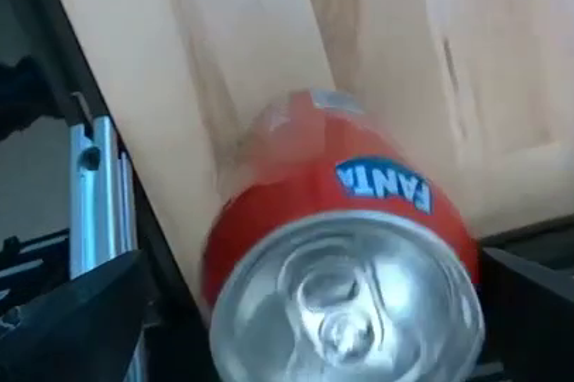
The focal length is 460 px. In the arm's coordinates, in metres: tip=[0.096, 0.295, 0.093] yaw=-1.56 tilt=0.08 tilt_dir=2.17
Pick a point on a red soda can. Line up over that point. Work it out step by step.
Red soda can: pixel (343, 296)
Where the gripper would land: (320, 275)
Offset right in the image ≈ 0.004 m
Offset up in the image ≈ 0.008 m, after correcting for the viewing angle (in raw pixels, the point is below the landing spot)
Image right, in the arm's axes = (cos(yaw), sin(yaw)) = (cos(-1.56), sin(-1.56)) = (0.011, -1.000)
Image up, in the arm's axes = (-sin(yaw), cos(yaw)) = (1.000, 0.011)
Move = offset right · image right + offset up · image up = 0.004 · (0.011, -1.000) + 0.008 · (1.000, 0.011) = (0.008, -0.004) m
Target = tip + move = (0.096, 0.295) + (0.008, -0.004) = (0.104, 0.291) m
Length of the move = √(0.008² + (-0.004)²) = 0.009 m
Lined up before moving (within 0.02 m)? 0.009 < 0.02, so yes
